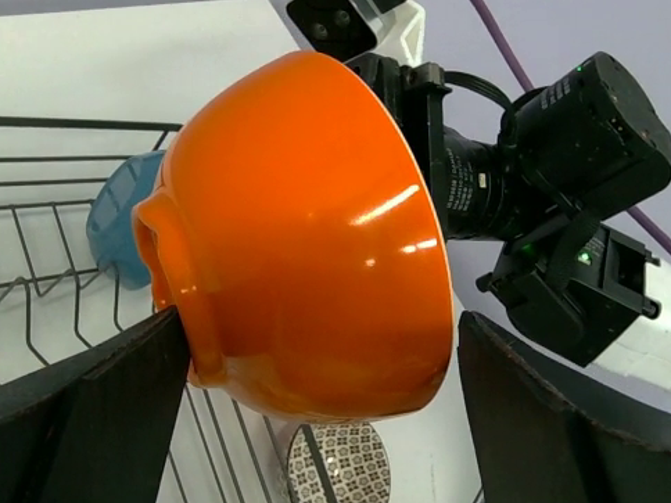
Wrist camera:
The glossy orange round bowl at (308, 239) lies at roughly 0.12 metres from the camera.
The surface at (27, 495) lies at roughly 0.07 metres from the camera.
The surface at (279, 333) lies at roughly 0.13 metres from the camera.
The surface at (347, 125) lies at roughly 0.13 metres from the camera.
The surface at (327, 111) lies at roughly 0.13 metres from the camera.
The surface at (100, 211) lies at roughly 0.40 metres from the camera.
